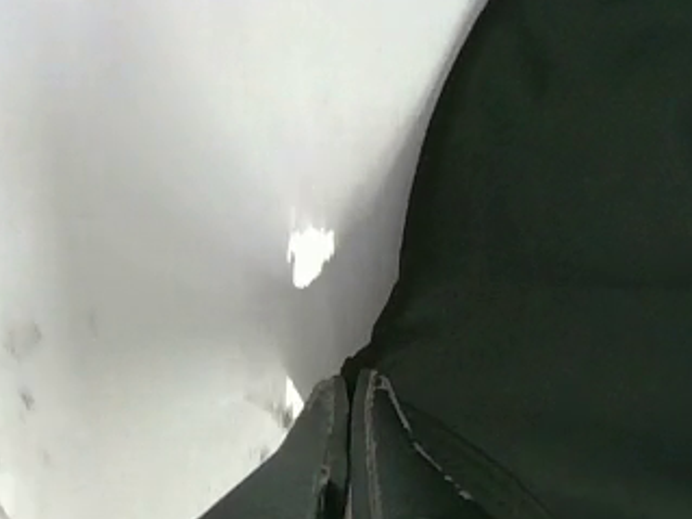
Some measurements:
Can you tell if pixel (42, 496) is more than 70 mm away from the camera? Yes.
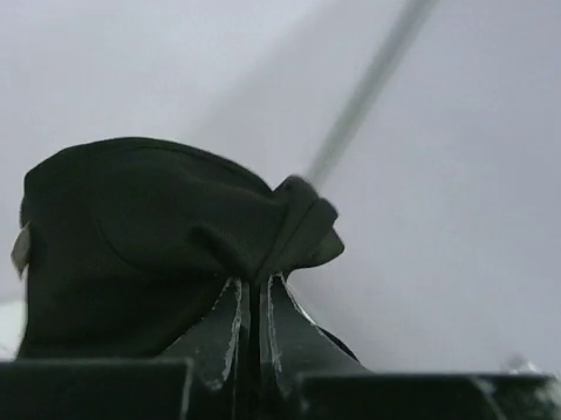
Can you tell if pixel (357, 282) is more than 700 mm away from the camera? Yes.
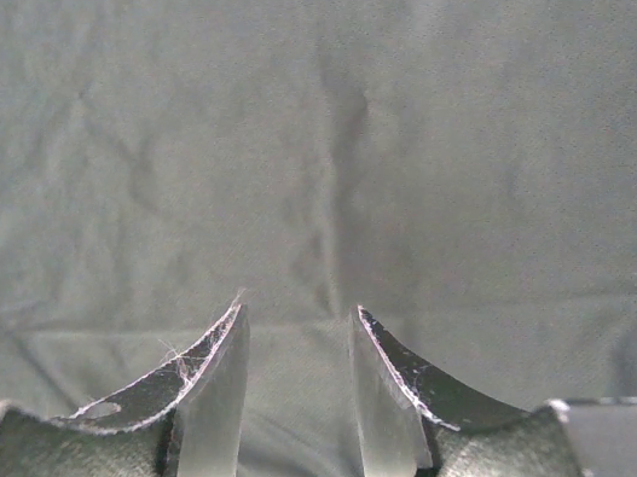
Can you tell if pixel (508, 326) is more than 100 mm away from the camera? Yes.
